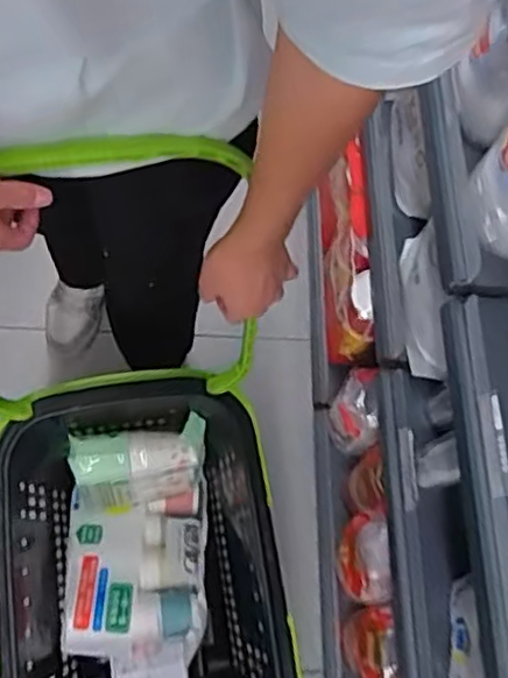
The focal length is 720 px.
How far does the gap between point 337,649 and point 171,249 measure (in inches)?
29.56

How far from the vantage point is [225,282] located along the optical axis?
67.7 centimetres

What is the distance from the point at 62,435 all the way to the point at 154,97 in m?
0.65

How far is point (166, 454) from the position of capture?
3.600ft

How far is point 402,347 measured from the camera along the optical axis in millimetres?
1092

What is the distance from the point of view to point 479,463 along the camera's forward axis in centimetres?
77.5

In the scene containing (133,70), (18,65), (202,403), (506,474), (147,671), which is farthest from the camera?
(147,671)

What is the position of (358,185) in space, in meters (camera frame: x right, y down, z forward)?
(0.181, -0.268, 1.250)

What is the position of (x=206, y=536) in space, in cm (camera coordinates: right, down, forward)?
(-8.4, 33.2, 128.5)

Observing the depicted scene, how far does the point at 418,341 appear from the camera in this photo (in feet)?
3.43

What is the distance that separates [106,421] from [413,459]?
448 mm

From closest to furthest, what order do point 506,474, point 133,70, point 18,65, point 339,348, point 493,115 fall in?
point 18,65 < point 133,70 < point 506,474 < point 493,115 < point 339,348

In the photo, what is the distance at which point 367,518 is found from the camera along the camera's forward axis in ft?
3.80

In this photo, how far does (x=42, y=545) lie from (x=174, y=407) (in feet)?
1.06

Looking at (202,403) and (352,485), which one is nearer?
(202,403)

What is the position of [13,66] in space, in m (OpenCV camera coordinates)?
(-0.161, -0.181, 0.453)

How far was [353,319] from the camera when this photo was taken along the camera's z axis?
122.2 cm

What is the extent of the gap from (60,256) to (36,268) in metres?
0.11

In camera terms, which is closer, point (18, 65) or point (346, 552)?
point (18, 65)

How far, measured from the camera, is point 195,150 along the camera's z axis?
25.20 inches

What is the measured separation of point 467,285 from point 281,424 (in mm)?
759

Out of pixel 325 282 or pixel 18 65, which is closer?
pixel 18 65

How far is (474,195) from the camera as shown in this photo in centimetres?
78.8
